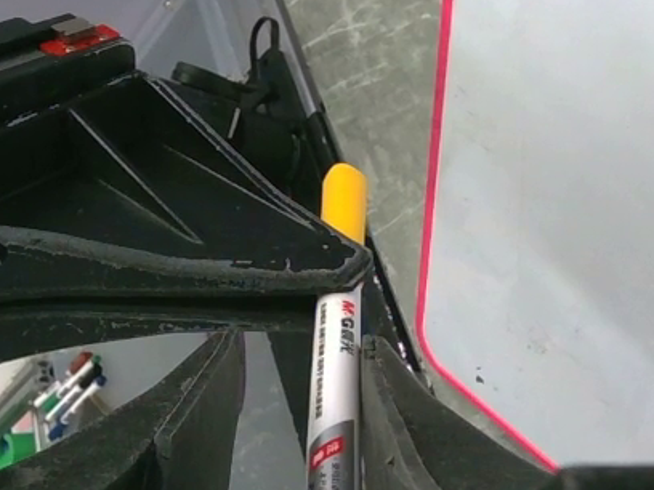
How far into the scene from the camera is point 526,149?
0.296m

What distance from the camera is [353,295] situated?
15.8 centimetres

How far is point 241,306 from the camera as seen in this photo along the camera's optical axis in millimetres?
160

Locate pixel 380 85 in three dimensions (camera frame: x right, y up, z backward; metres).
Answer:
(0.039, 0.117, -0.514)

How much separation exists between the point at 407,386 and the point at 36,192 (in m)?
0.107

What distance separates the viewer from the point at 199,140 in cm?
17.8

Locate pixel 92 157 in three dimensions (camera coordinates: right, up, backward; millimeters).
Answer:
(-57, 21, -169)

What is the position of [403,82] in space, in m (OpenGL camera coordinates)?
(0.054, 0.115, -0.498)

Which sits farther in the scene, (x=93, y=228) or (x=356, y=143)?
(x=356, y=143)

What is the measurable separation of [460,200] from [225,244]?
0.207 m

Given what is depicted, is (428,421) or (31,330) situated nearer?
(428,421)

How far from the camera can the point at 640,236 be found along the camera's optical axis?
0.860 ft

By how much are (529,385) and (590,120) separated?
14.3 cm

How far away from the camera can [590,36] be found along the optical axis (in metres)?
0.252

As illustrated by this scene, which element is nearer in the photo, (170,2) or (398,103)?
(398,103)

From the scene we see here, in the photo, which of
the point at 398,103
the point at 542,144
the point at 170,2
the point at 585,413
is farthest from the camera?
the point at 170,2

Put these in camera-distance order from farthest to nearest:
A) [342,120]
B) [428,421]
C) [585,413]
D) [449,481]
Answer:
[342,120] → [585,413] → [428,421] → [449,481]

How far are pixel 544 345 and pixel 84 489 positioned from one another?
293 mm

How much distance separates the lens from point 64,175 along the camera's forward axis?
0.171 m

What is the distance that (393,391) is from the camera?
103 millimetres

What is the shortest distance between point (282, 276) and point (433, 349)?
271 mm

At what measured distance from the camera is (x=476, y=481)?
7.1cm

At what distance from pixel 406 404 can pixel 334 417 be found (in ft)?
0.119
